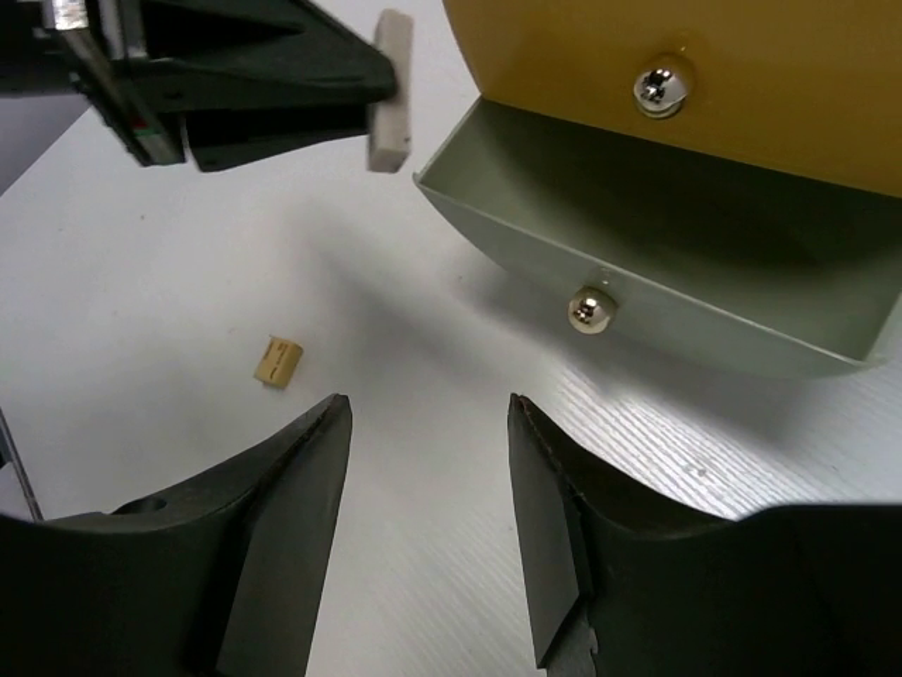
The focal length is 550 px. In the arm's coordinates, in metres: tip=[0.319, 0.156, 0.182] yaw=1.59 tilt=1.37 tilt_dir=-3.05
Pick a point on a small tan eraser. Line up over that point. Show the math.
Small tan eraser: at (276, 367)
Going straight down, the gripper lands at: (548, 515)
Offset right in the image ≈ -0.179 m
Offset up in the image ≈ 0.106 m
Image right, in the arm's axes = (cos(yaw), sin(yaw)) = (cos(1.59), sin(1.59)) = (-0.019, 1.000)
Image up, in the arm's axes = (-sin(yaw), cos(yaw)) = (-1.000, -0.019)
Move = offset right × image right + offset up × image up = -0.179 × (-0.019, 1.000) + 0.106 × (-1.000, -0.019) = (-0.103, -0.181) m
Goal = tip + move = (0.319, 0.156) + (-0.103, -0.181) = (0.216, -0.025) m
Length of the move = √((-0.103)² + (-0.181)²) = 0.208 m
Lined up before the move (within 0.02 m)? 0.208 ≥ 0.02, so no
